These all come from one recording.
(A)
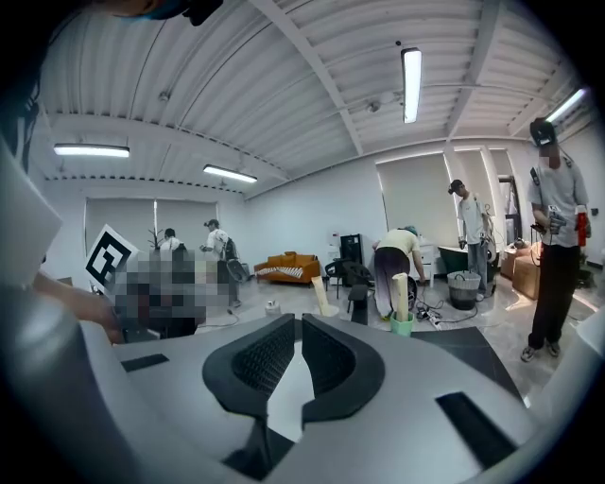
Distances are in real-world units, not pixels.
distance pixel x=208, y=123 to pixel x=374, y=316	3.41 m.
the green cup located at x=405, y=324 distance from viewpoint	0.30 m.
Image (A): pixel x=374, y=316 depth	1.58 m.
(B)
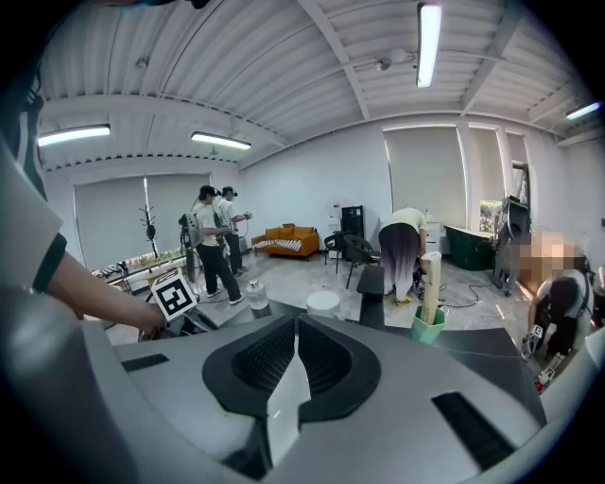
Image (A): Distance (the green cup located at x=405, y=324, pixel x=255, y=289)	3.29 m.
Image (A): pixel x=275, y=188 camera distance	3.78 m.
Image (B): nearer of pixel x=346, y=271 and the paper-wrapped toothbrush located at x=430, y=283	The paper-wrapped toothbrush located at x=430, y=283.
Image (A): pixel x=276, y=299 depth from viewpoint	2.55 m.
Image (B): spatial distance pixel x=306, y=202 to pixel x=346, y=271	1.76 m.
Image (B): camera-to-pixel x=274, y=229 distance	3.57 m.
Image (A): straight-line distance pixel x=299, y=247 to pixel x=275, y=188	1.76 m.
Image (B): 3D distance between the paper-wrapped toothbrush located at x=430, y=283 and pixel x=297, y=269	2.40 m.
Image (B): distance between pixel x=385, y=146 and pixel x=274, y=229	3.03 m.
